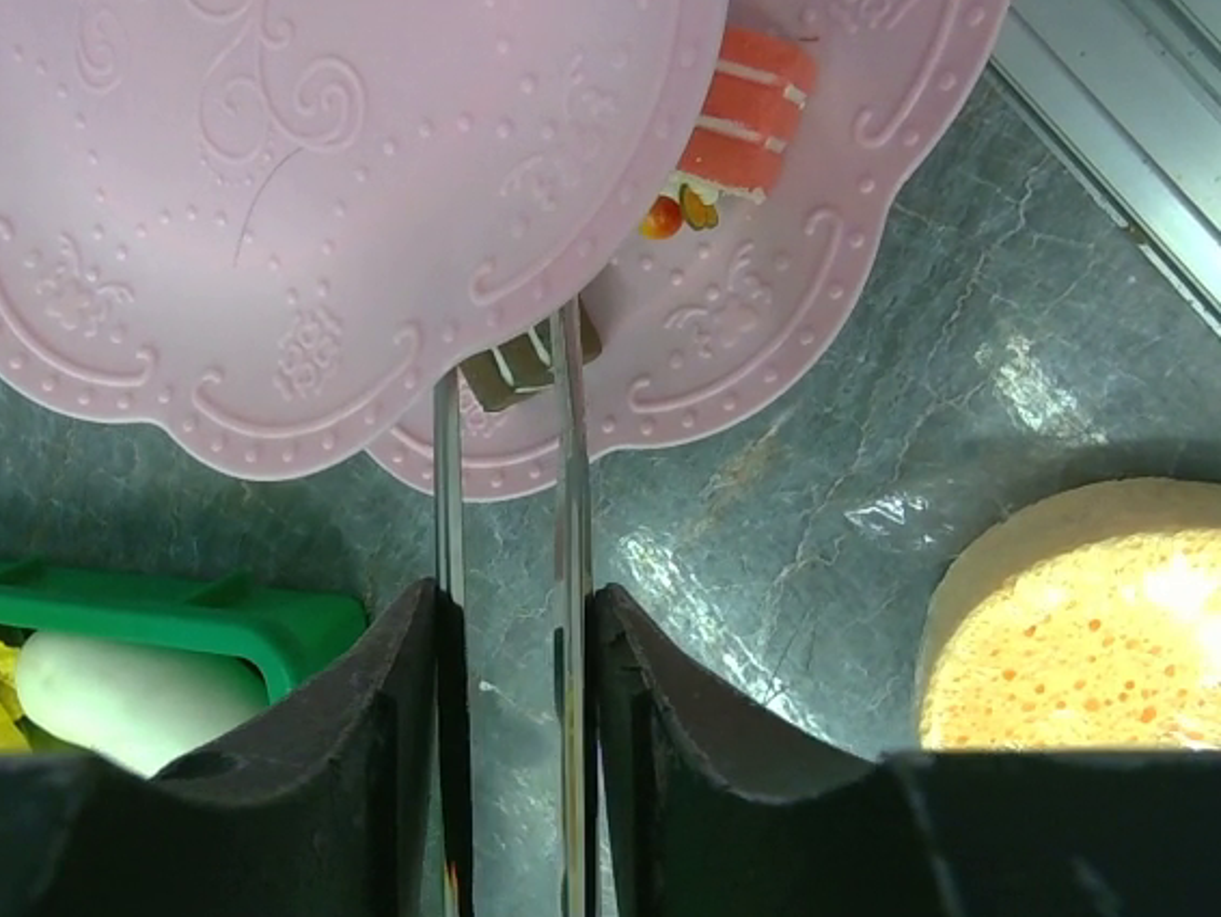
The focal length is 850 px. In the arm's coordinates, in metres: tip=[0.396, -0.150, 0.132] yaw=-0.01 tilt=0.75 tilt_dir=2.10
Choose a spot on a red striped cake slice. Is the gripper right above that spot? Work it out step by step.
Red striped cake slice: at (747, 111)
Where the gripper would land: (689, 465)
Gap right in the picture ≈ 0.019 m
Gap up in the picture ≈ 0.091 m
Picture right, in the arm's axes = (cos(yaw), sin(yaw)) = (cos(-0.01), sin(-0.01)) = (1.000, -0.010)
Picture up, in the arm's axes = (-sin(yaw), cos(yaw)) = (0.010, 1.000)
Move = gap right * picture right + gap up * picture up = 0.019 * (1.000, -0.010) + 0.091 * (0.010, 1.000) = (0.020, 0.091) m
Goal = tip + move = (0.396, -0.150) + (0.020, 0.091) = (0.416, -0.059) m
Distance to move = sqrt(0.020^2 + 0.091^2) = 0.093 m
Lined up (within 0.02 m)? 0.093 >= 0.02, so no
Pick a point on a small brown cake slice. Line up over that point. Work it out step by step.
Small brown cake slice: at (514, 370)
Where the gripper would land: (689, 465)
Gap right in the picture ≈ -0.037 m
Gap up in the picture ≈ 0.031 m
Picture right, in the arm's axes = (cos(yaw), sin(yaw)) = (cos(-0.01), sin(-0.01)) = (1.000, -0.010)
Picture up, in the arm's axes = (-sin(yaw), cos(yaw)) = (0.010, 1.000)
Move = gap right * picture right + gap up * picture up = -0.037 * (1.000, -0.010) + 0.031 * (0.010, 1.000) = (-0.037, 0.031) m
Goal = tip + move = (0.396, -0.150) + (-0.037, 0.031) = (0.359, -0.119) m
Distance to move = sqrt((-0.037)^2 + 0.031^2) = 0.048 m
Lined up already (within 0.02 m)? 0.048 >= 0.02, so no
